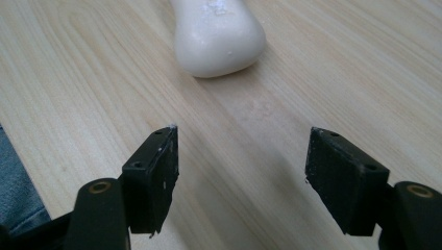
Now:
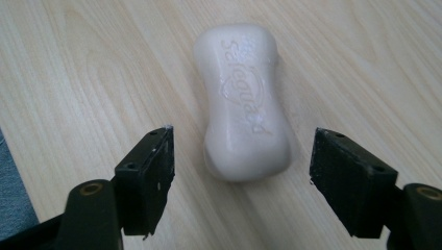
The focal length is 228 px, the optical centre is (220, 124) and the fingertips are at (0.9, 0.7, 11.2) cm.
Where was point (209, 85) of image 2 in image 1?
out of view
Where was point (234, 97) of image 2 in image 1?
out of view
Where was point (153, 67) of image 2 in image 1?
[122, 7]
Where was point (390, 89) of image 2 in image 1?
out of view
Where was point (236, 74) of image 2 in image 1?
out of view
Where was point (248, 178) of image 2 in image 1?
[216, 67]
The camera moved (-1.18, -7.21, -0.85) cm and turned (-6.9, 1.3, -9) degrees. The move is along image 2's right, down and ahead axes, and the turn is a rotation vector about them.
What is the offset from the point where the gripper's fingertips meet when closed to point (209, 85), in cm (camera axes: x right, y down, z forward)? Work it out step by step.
Same point in image 1: out of view, so can't triangulate
Depth by eye ≈ 12.6 cm
Right of the camera = (x - centre x) * depth / focal length = (209 - 220) * 12.6 / 228 = -0.6 cm
Down from the camera = (y - centre y) * depth / focal length = (85 - 124) * 12.6 / 228 = -2.2 cm
Offset = (right, down, depth) - fingertips = (-0.6, -2.2, 12.6) - (0.9, 0.7, 11.2) = (-1.5, -2.9, 1.4) cm
Is that point where the fingertips would close? no
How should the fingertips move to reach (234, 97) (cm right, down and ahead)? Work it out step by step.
Same point in image 1: out of view, so can't triangulate
Depth by eye ≈ 11.9 cm
Right of the camera = (x - centre x) * depth / focal length = (234 - 220) * 11.9 / 228 = 0.7 cm
Down from the camera = (y - centre y) * depth / focal length = (97 - 124) * 11.9 / 228 = -1.4 cm
Offset = (right, down, depth) - fingertips = (0.7, -1.4, 11.9) - (0.9, 0.7, 11.2) = (-0.2, -2.1, 0.7) cm
Is that point where the fingertips would close? maybe
